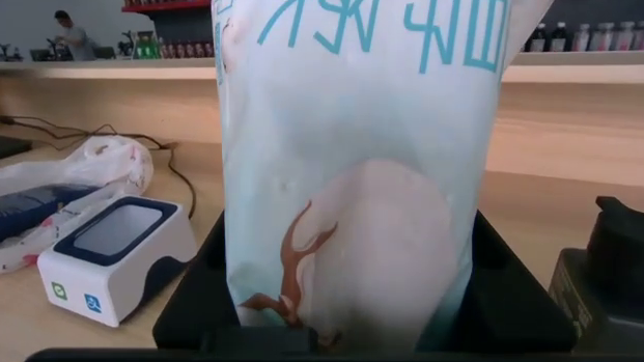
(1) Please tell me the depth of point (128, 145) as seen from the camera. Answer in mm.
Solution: 535 millimetres
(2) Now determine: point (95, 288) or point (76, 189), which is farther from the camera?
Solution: point (76, 189)
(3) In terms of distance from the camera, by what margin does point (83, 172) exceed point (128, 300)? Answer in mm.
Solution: 241 millimetres
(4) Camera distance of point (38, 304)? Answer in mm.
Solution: 337 millimetres
